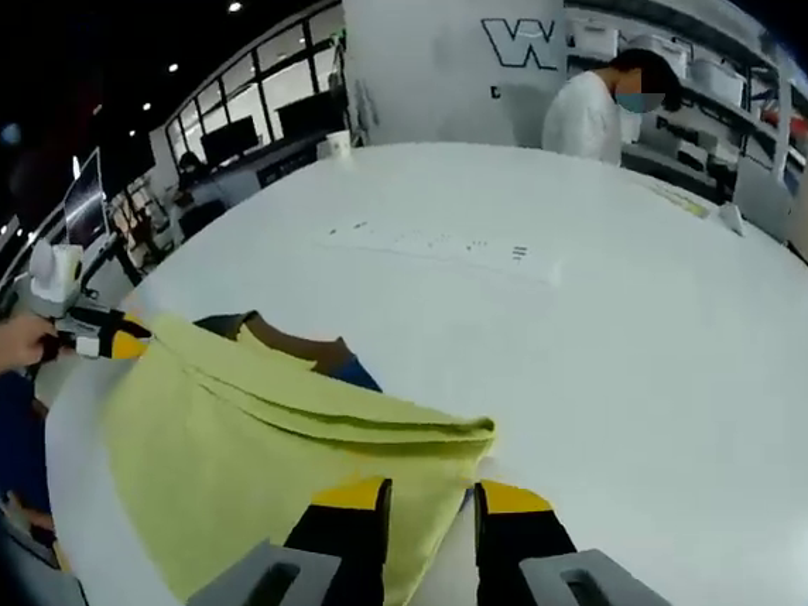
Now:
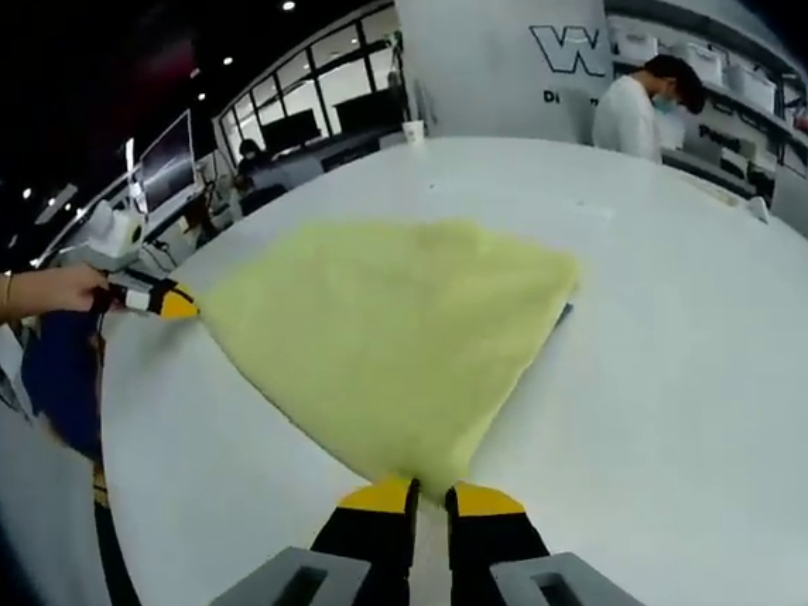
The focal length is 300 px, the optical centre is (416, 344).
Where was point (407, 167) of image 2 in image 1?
[322, 193]
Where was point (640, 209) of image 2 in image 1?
[600, 245]
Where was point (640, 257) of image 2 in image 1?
[598, 345]
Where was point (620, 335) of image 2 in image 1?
hidden
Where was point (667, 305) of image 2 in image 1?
[627, 438]
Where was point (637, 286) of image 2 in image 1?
[588, 409]
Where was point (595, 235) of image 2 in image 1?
[537, 308]
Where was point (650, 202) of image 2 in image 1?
[612, 230]
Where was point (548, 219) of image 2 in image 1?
[473, 283]
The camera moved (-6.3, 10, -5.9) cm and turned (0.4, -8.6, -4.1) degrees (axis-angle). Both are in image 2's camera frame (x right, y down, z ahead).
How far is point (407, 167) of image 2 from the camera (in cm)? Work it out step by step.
Match in image 1: (322, 193)
Lens distortion: too large to triangulate
Depth by eye ≈ 59.9 cm
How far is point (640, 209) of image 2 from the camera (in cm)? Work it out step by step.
Match in image 1: (600, 245)
Lens distortion: too large to triangulate
Depth by eye ≈ 31.3 cm
